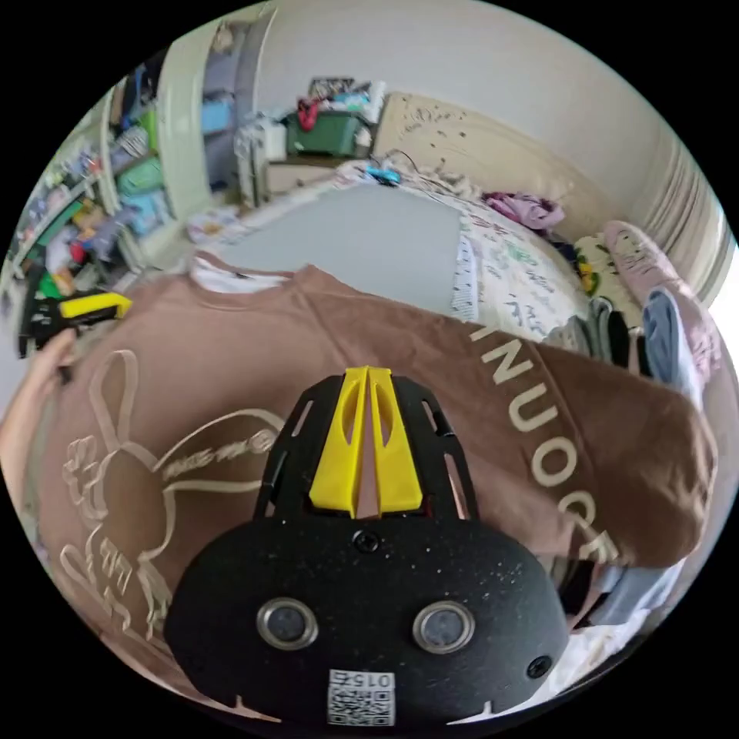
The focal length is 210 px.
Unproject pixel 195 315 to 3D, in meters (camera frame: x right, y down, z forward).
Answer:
(-0.256, -0.087, 0.250)

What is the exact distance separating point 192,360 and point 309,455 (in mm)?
253

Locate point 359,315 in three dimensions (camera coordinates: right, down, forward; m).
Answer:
(-0.012, -0.082, 0.293)

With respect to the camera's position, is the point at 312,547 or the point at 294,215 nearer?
the point at 312,547

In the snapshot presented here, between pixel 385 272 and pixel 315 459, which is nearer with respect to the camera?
pixel 315 459

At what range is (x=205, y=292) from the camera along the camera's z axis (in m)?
0.262

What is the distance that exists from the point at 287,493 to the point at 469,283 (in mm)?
489

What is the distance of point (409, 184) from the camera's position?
907 millimetres

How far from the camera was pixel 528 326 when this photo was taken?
38.6 centimetres

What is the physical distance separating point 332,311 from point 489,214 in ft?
4.132

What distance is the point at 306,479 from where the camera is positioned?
63 millimetres

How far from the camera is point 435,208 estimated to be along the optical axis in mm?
707

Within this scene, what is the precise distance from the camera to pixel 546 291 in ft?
1.717

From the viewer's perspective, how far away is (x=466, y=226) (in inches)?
26.15

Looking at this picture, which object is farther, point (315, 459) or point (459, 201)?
point (459, 201)

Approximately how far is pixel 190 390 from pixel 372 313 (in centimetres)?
25.7

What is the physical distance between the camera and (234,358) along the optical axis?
0.751 feet

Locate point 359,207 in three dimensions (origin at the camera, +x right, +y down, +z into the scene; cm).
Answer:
(-2.8, -52.6, 56.3)

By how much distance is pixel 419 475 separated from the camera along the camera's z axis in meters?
0.065

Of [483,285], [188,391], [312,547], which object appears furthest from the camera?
[483,285]

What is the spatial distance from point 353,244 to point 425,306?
221 millimetres

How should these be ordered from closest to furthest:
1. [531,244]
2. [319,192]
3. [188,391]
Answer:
[188,391] < [319,192] < [531,244]

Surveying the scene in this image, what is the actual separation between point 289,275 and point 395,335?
201mm
